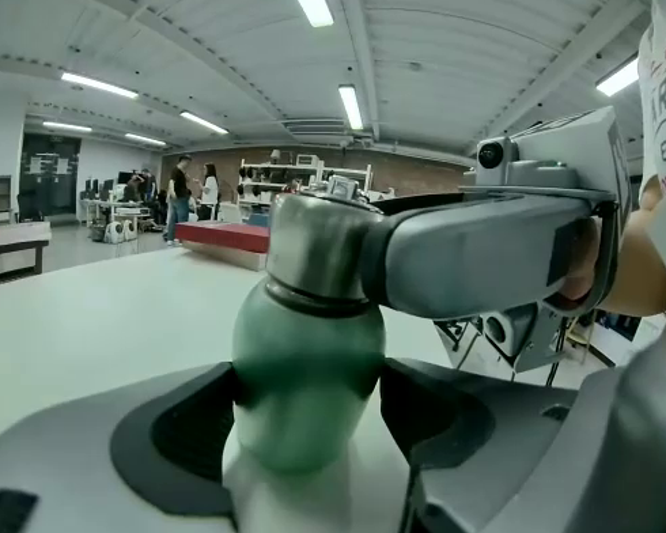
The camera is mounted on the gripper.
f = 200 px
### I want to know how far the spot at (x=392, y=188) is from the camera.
approximately 13.3 ft

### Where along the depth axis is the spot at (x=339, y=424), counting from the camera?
approximately 0.3 ft

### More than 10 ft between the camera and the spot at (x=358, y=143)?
yes

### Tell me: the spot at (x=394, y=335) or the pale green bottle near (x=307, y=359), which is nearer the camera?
the pale green bottle near (x=307, y=359)

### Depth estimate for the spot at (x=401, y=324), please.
approximately 1.0 ft

